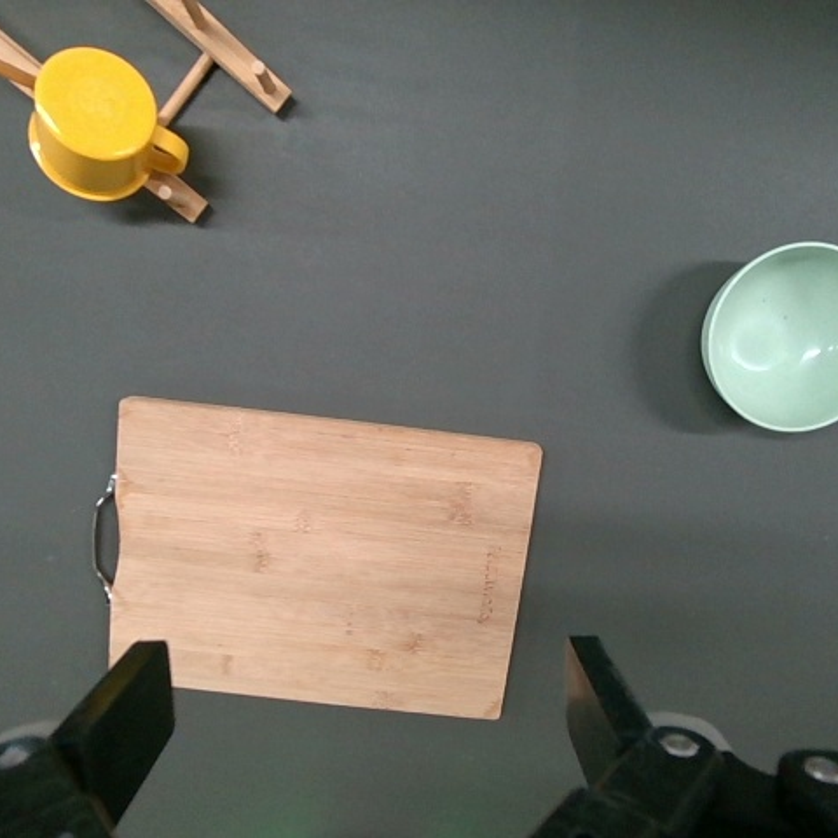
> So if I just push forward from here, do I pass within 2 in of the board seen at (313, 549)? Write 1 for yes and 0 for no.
0
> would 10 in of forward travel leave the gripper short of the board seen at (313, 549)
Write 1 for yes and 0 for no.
1
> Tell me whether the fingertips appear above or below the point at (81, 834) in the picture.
above
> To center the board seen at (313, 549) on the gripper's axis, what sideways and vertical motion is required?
2.8 in left / 2.7 in down
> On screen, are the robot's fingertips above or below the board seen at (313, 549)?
below
